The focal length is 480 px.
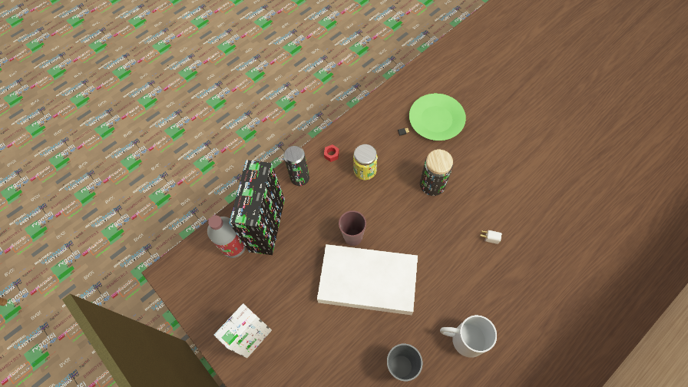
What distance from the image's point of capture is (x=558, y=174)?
128.2 centimetres

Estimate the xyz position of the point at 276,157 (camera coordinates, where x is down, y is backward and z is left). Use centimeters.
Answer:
(-16.0, -210.2, 29.6)

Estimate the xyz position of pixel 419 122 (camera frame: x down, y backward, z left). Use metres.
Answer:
(-0.202, -1.358, -0.215)

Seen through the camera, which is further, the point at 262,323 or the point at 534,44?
the point at 534,44

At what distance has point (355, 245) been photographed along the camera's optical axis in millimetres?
1217

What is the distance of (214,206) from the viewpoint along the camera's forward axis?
2.01m

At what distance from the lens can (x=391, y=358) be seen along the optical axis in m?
1.06

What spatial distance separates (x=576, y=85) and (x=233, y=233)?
3.484 ft

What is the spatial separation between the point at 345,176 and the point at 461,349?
1.731 ft

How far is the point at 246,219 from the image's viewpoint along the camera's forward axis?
1.04 meters

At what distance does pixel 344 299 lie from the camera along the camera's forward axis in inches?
44.16

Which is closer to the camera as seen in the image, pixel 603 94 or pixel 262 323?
pixel 262 323

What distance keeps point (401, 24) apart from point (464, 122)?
1.24 m

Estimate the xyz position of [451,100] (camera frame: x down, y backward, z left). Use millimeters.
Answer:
(-269, -1376, -311)

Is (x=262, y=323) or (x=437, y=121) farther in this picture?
(x=437, y=121)

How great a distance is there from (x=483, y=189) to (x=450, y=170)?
16.0 cm

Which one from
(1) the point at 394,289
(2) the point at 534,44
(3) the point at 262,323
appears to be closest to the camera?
(3) the point at 262,323

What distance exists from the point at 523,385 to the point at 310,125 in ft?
4.70

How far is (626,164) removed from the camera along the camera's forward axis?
50.67 inches

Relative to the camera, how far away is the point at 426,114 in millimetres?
1374

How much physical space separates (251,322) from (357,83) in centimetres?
152.2

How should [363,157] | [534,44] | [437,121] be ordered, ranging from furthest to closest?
1. [534,44]
2. [437,121]
3. [363,157]

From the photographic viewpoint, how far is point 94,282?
1.89m
